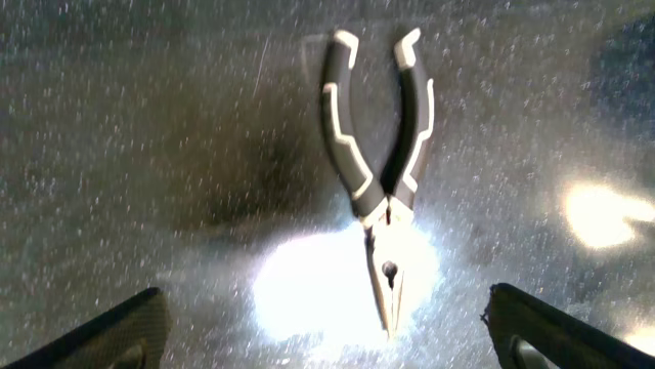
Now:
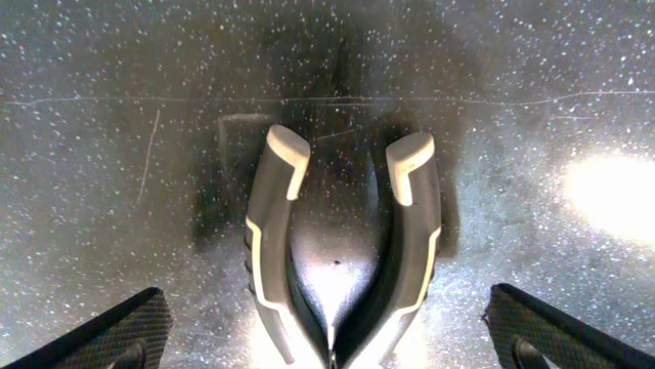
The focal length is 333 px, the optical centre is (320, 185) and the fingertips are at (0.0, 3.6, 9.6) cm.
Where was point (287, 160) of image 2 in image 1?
[347, 44]
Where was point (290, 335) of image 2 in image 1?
[358, 163]
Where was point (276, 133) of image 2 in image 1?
[339, 30]
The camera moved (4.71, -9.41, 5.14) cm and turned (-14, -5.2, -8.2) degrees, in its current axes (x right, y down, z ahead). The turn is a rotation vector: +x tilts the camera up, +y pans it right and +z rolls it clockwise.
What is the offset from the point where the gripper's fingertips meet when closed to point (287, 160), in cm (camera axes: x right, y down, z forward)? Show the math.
Match in image 1: (347, 44)
Lens distortion: small
Without the rotation = (347, 44) rotated by (14, 5.2, 8.2) degrees = (414, -60)
Shift in y = -60 − 160 = -220 px
Pixels from centre = -60 − 185 = -245 px
Depth = (focal length × move down − pixels from centre × move ahead) ÷ shift = (333 × (-9.41) − (-245) × 5.14) ÷ (-220) = (-3133.53 − (-1259.3)) ÷ (-220) = -1874.23 ÷ (-220) = 8.5 cm
Right of the camera = (x − centre x) × depth ÷ focal length = (287 − 320) × 8.5 ÷ 333 = -0.8 cm
Down from the camera = (y − centre y) × depth ÷ focal length = (160 − 185) × 8.5 ÷ 333 = -0.6 cm
Offset = (right, down, depth) − fingertips = (-0.8, -0.6, 8.5) − (0.0, 3.6, 9.6) = (-0.8, -4.2, -1.1) cm
Between the fingers? no
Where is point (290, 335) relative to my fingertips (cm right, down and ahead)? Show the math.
Match in image 1: (358, 163)
Lens distortion: small
Without the rotation = (358, 163) rotated by (14, 5.2, 8.2) degrees = (401, 86)
Shift in y = 86 − 335 = -249 px
Pixels from centre = 86 − 185 = -99 px
Depth = (focal length × move down − pixels from centre × move ahead) ÷ shift = (333 × (-9.41) − (-99) × 5.14) ÷ (-249) = (-3133.53 − (-508.86)) ÷ (-249) = -2624.67 ÷ (-249) = 10.5 cm
Right of the camera = (x − centre x) × depth ÷ focal length = (290 − 320) × 10.5 ÷ 333 = -0.9 cm
Down from the camera = (y − centre y) × depth ÷ focal length = (335 − 185) × 10.5 ÷ 333 = 4.7 cm
Offset = (right, down, depth) − fingertips = (-0.9, 4.7, 10.5) − (0.0, 3.6, 9.6) = (-0.9, 1.1, 0.9) cm
Between the fingers? maybe
